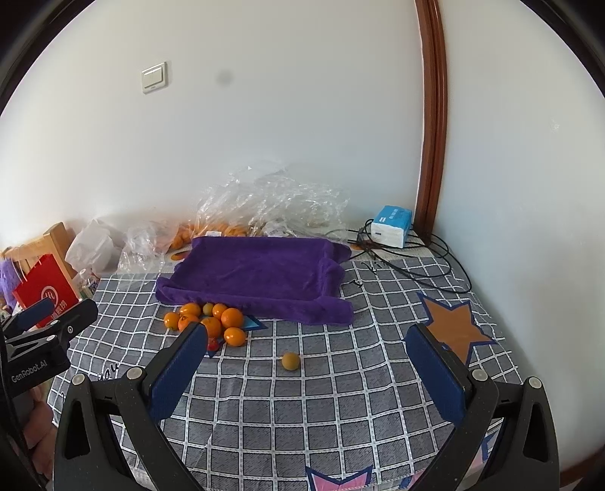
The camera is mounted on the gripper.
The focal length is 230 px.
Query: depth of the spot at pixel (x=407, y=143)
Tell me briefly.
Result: In this image, the depth of the spot at pixel (x=407, y=143) is roughly 588 mm.
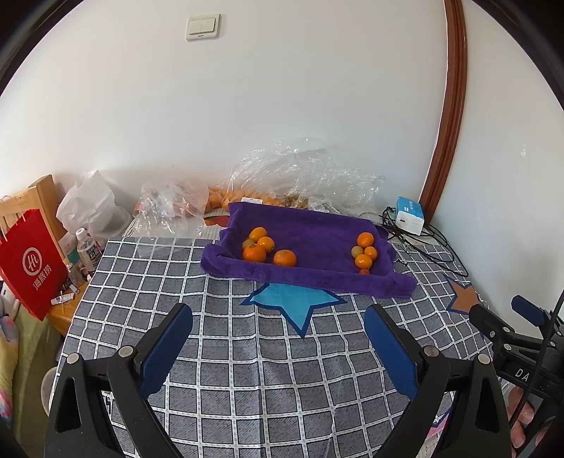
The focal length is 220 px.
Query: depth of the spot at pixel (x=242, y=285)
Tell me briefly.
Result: In this image, the depth of the spot at pixel (x=242, y=285) is roughly 362 mm.
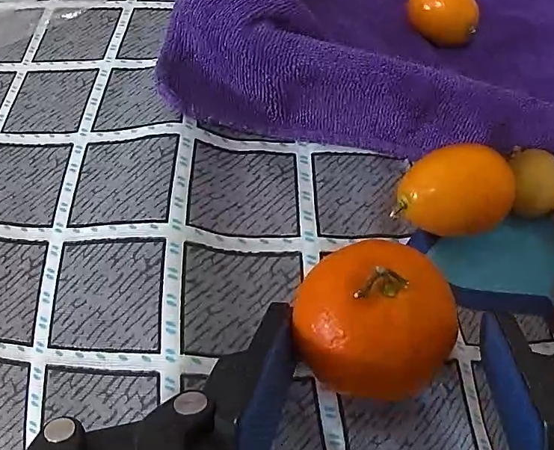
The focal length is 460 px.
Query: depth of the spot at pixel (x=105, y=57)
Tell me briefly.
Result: In this image, the depth of the spot at pixel (x=105, y=57) is roughly 179 mm.
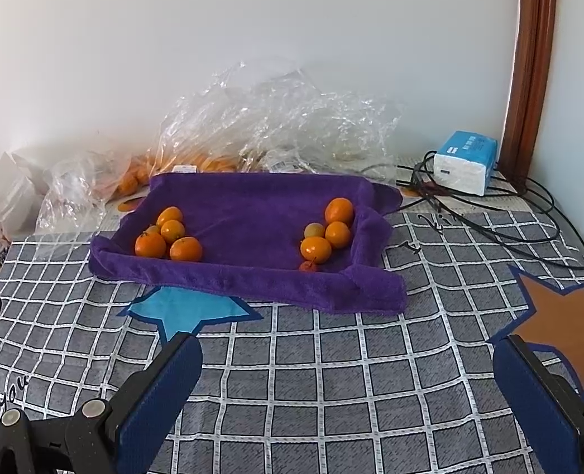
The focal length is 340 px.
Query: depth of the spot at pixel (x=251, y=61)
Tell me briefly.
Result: In this image, the depth of the spot at pixel (x=251, y=61) is roughly 557 mm.
